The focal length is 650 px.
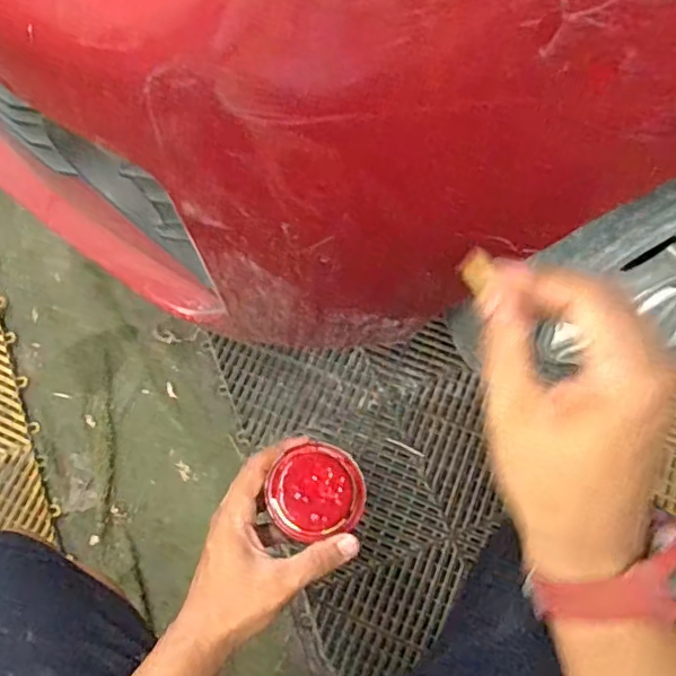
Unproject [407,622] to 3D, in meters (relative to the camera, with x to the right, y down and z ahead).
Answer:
(0.077, 0.346, 0.788)

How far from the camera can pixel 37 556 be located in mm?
475

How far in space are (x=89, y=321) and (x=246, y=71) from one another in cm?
70.1

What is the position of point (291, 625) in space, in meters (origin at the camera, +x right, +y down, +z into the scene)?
(-0.065, 0.367, 0.808)

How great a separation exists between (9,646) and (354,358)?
1.884 ft

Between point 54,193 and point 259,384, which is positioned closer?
point 54,193

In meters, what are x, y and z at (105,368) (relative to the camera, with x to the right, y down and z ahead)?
(-0.343, 0.047, 0.904)

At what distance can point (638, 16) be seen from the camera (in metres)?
0.316

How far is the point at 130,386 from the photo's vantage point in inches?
35.19

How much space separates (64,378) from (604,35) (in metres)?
0.794

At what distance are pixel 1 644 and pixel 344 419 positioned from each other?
0.521 meters

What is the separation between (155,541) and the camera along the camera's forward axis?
2.694ft

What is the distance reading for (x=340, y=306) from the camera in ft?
1.837

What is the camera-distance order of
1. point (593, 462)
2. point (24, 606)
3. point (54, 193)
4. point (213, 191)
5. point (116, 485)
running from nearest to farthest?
point (593, 462) → point (213, 191) → point (24, 606) → point (54, 193) → point (116, 485)

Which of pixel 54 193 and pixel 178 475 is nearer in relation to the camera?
pixel 54 193

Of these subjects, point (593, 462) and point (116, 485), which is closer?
point (593, 462)

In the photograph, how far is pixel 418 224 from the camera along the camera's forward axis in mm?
430

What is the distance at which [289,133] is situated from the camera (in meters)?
0.356

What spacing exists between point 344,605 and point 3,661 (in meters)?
0.434

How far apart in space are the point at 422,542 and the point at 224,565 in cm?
41.3

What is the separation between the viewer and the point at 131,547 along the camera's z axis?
2.671ft

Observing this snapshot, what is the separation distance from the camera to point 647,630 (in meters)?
0.319

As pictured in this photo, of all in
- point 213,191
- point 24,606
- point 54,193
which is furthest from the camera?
point 54,193
